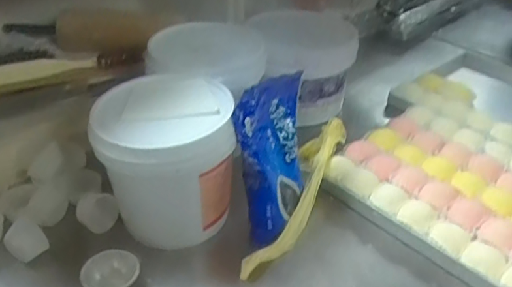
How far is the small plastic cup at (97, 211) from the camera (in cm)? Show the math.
Endpoints: (75, 212), (119, 212)
True size ≈ 6.4 cm
Size in the image = 119 - 75 = 44 px
Focal length ≈ 520 px
Distance from the camera = focal length * true size / size in the image = 520 * 6.4 / 44 = 75.6 cm
